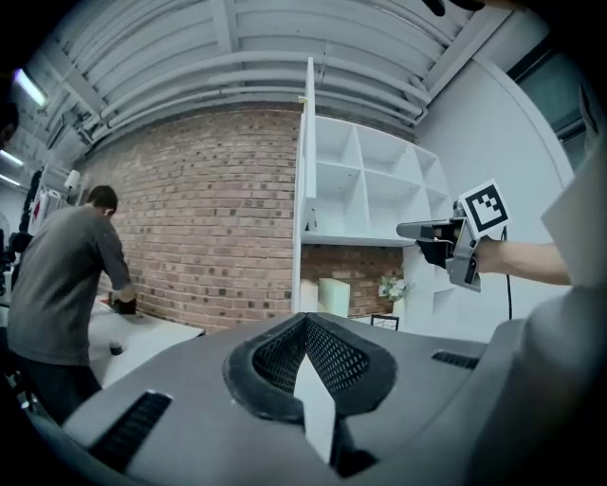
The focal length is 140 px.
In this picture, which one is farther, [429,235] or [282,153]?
[282,153]

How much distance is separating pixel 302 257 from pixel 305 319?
2.340ft

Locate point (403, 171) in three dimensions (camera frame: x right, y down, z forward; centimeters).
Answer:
(64.3, -46.8, 78.4)

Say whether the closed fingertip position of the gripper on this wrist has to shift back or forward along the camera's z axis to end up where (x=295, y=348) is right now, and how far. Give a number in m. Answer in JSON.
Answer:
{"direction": "back", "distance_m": 0.022}

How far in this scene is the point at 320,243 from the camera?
0.779 m

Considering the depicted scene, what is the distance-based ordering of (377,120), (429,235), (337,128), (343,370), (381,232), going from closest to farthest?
(343,370), (429,235), (337,128), (381,232), (377,120)

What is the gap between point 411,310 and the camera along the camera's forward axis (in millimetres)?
700

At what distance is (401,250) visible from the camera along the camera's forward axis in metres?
0.923

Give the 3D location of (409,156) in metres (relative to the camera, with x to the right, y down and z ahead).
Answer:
(0.658, -0.549, 0.717)

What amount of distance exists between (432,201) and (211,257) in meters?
1.488

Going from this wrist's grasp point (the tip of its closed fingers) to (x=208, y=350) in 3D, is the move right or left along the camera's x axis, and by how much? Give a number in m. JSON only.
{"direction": "left", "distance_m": 0.057}

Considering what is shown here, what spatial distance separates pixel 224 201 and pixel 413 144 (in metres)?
1.271

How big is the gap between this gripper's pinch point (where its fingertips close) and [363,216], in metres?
0.548

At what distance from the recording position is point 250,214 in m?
0.806

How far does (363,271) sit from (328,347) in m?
0.864

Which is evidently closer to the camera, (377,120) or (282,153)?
(282,153)

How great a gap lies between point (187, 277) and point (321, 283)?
78.2 cm

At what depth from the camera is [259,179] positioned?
2.766 ft

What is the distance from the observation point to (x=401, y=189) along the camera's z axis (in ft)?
2.373

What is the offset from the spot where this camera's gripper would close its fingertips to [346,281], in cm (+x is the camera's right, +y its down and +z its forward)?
(23.8, 18.5, 72.3)

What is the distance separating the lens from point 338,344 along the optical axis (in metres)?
0.070

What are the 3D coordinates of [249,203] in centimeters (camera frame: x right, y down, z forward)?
(-33.6, -23.2, 81.4)

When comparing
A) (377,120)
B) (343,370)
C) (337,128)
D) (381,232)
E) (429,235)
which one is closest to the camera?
(343,370)

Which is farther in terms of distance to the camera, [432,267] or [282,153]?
[282,153]

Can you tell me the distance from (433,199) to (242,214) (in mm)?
1266

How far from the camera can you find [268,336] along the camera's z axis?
0.070 meters

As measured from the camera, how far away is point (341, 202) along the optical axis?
81.8 cm
